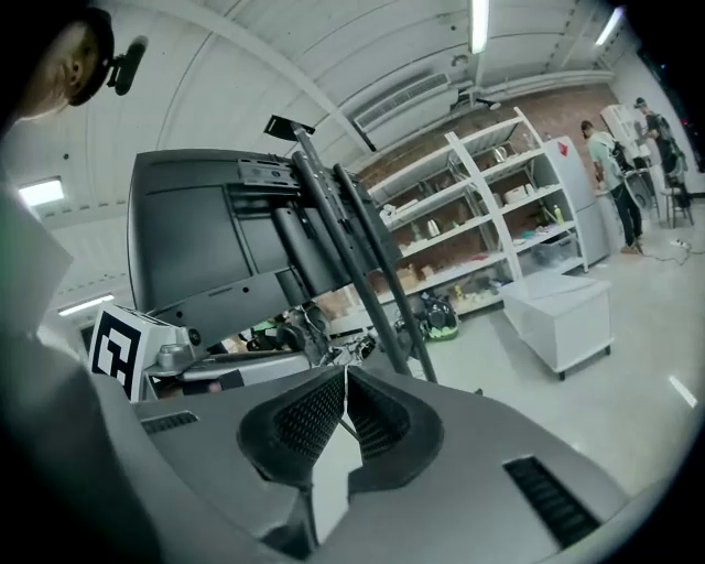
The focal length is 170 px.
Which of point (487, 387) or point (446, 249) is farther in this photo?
point (446, 249)

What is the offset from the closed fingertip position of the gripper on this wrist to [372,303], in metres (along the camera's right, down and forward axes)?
(0.080, 0.011, 0.393)

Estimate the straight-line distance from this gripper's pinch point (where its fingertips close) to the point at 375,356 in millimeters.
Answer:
745

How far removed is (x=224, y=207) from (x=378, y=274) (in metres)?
2.353

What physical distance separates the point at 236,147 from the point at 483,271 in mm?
3410

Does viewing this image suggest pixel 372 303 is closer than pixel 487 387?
Yes

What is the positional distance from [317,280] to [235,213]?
318 millimetres

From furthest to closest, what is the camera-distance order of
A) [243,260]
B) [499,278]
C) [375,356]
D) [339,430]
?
[499,278], [339,430], [375,356], [243,260]

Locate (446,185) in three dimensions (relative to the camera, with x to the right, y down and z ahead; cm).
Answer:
(134.7, -133.3, 191.6)

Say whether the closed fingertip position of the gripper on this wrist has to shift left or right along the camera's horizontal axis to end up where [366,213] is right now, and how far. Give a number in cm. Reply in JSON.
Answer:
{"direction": "right", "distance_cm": 7.8}

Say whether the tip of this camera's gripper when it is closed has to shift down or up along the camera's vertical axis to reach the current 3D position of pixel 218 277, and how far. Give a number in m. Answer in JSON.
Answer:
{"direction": "up", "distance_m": 0.065}

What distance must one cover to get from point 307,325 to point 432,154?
2.648 m

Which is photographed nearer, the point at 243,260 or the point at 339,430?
the point at 243,260

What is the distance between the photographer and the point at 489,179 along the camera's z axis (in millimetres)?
1499

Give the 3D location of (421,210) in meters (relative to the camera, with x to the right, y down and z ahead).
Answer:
(0.931, -0.917, 1.948)

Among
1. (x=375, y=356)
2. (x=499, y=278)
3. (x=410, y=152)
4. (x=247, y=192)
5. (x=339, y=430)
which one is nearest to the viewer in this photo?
(x=247, y=192)

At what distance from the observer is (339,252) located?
0.499 meters

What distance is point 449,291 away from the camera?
2157mm

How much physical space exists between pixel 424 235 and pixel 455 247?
0.466 metres

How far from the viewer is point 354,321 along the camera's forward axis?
3.127 metres

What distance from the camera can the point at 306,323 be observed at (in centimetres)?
233.1

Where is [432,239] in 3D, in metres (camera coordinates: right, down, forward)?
(0.897, -0.459, 1.652)

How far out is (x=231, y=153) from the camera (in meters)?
0.469

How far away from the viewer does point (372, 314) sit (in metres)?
0.506

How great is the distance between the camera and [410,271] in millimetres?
1823

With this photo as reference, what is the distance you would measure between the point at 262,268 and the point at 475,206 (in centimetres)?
251.9

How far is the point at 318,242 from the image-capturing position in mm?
539
